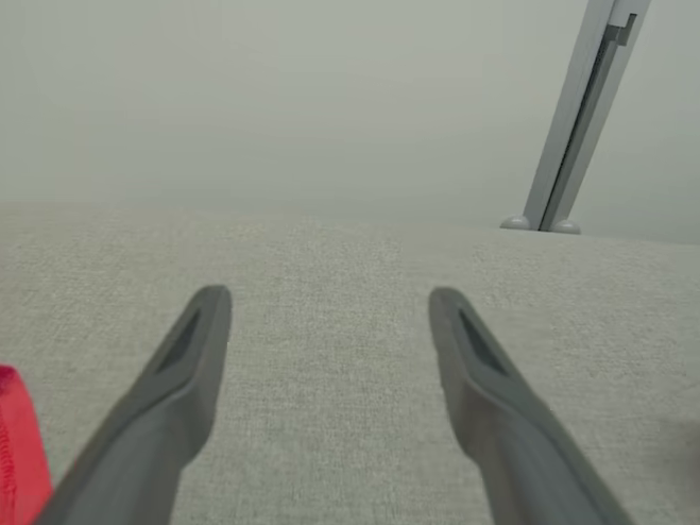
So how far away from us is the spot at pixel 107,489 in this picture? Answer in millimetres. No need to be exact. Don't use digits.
Sixty-five millimetres.
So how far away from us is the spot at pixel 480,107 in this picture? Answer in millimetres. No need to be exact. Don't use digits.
Six hundred forty-one millimetres.
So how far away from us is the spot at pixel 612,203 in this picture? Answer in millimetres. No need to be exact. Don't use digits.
Seven hundred ten millimetres.
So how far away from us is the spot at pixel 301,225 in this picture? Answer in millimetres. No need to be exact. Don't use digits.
Three hundred eighty-seven millimetres.
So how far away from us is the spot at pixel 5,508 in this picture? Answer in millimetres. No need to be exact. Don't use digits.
One hundred sixty-nine millimetres.
